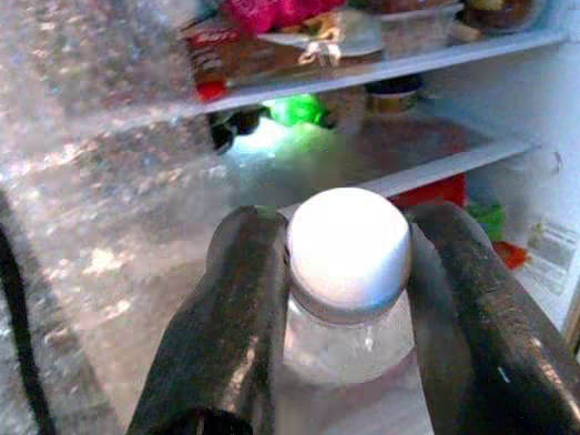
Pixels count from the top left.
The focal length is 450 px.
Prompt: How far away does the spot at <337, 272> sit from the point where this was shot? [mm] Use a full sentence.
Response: Looking through the camera, the spot at <337, 272> is about 87 mm away.

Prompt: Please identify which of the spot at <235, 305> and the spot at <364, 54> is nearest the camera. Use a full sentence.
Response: Comparing how far the spot at <235, 305> and the spot at <364, 54> are from the camera, the nearer is the spot at <235, 305>.

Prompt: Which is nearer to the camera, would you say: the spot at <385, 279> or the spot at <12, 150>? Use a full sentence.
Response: Between the spot at <385, 279> and the spot at <12, 150>, the one closer to the camera is the spot at <385, 279>.

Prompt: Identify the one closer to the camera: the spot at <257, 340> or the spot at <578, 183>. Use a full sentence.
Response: In this photo, of the spot at <257, 340> and the spot at <578, 183>, the one closer to the camera is the spot at <257, 340>.

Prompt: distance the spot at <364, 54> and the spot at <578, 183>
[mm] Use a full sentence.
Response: The straight-line distance between the spot at <364, 54> and the spot at <578, 183> is 386 mm.

